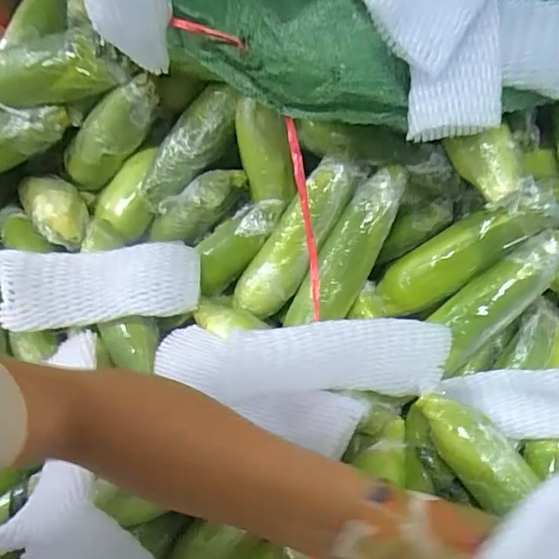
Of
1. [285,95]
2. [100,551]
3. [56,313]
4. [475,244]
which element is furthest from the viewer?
[56,313]

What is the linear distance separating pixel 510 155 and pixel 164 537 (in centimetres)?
45.0

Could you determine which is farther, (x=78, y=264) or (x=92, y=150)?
(x=92, y=150)

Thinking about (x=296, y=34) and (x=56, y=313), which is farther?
(x=56, y=313)

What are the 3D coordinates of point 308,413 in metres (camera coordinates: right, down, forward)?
(0.025, 0.110, 0.393)

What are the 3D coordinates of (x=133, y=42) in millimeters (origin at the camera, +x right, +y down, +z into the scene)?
(-91, -148, 376)

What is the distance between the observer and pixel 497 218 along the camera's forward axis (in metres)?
0.465

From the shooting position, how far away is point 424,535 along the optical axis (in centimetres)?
23.5

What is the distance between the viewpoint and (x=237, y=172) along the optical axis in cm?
55.4

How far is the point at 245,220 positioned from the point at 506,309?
27.3 centimetres

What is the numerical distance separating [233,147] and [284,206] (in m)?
0.084

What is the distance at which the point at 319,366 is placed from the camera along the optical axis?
1.347ft

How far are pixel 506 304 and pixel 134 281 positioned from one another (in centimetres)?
36.2

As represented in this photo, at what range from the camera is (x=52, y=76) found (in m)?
0.570

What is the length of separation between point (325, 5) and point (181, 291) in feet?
0.905

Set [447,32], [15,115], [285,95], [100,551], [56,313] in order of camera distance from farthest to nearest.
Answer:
[15,115], [56,313], [285,95], [447,32], [100,551]

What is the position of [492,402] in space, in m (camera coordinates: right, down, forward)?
(0.197, 0.113, 0.429)

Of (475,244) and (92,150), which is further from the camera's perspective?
(92,150)

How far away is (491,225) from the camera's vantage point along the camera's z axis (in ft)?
1.535

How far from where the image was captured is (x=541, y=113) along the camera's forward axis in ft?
1.704

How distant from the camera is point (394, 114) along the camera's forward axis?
0.432 meters

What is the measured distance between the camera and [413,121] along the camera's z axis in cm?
39.6

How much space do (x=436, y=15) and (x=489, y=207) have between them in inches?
6.54
